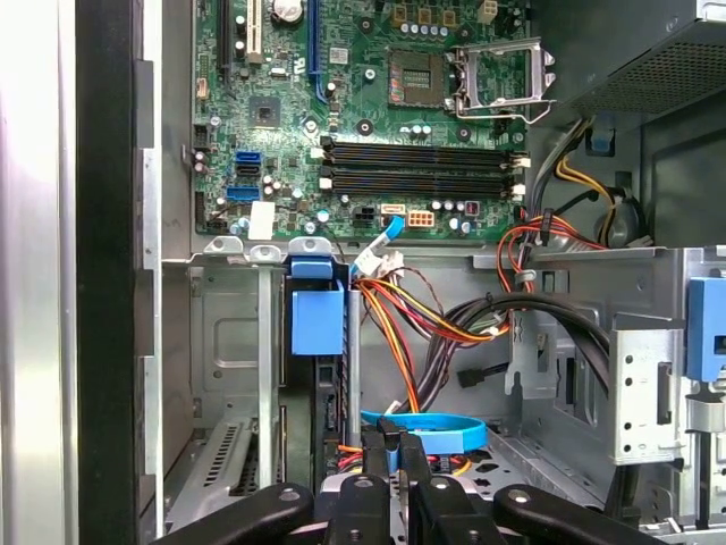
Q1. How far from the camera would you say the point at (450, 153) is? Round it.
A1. 33 cm

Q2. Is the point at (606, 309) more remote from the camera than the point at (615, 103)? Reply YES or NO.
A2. NO

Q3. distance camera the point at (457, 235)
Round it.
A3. 34 cm

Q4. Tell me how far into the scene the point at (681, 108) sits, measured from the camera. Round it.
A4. 32 cm

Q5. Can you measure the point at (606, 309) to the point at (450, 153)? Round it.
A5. 15 cm

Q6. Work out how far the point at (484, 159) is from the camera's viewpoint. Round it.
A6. 33 cm

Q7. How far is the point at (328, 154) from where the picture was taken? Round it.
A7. 30 cm

